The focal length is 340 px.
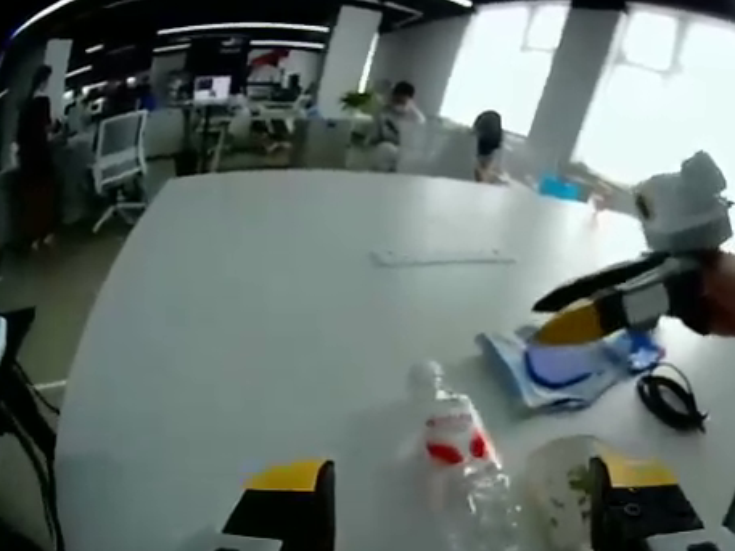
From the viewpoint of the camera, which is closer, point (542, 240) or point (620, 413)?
point (620, 413)

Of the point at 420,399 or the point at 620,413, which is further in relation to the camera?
the point at 620,413

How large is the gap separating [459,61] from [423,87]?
78.3 cm

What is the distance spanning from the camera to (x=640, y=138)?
1.89 metres

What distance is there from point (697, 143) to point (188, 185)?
288.5cm

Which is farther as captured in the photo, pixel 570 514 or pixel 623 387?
pixel 623 387

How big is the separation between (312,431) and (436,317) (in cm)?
23.0

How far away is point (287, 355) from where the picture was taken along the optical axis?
13.49 inches

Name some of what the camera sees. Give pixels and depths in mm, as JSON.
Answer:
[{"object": "table", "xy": [259, 309], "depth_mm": 404}]

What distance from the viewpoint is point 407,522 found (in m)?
0.20

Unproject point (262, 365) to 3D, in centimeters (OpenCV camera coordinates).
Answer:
(-10.9, 8.6, 32.6)

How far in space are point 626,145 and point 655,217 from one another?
277.3 cm

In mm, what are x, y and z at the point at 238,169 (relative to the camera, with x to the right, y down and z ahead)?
(-1580, -1266, 3746)

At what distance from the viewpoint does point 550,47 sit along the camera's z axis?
251.8cm

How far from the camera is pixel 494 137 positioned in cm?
182.7

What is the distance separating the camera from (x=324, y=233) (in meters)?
0.61

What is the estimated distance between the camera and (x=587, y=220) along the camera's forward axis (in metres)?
1.14

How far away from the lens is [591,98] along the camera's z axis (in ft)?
7.31
